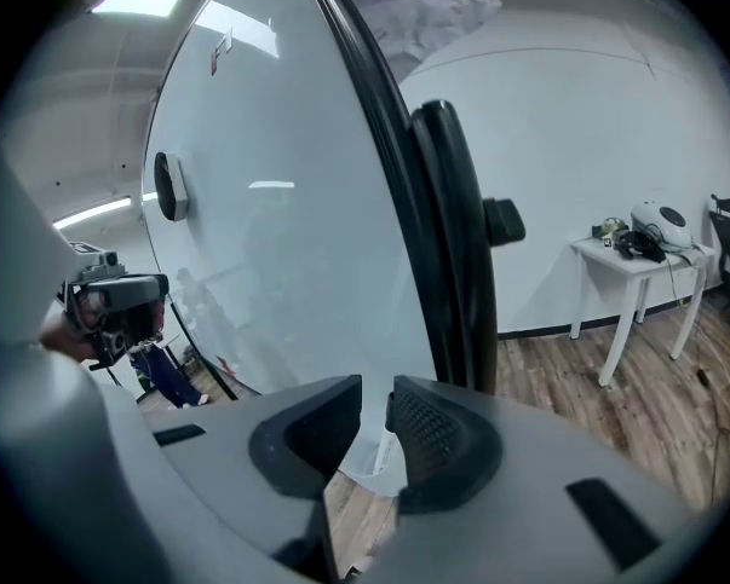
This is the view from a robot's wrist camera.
Find the distance between the spot at pixel (524,358) and the camera.
106.2 cm
How far from the camera would you say the spot at pixel (501,290) is?
116.6 cm
am i right that the spot at pixel (289,184) is further from camera than the spot at pixel (417,131)
True or false?
True
Determine whether the spot at pixel (487,149) is positioned farther from the camera than the spot at pixel (356,381). True or false?
True
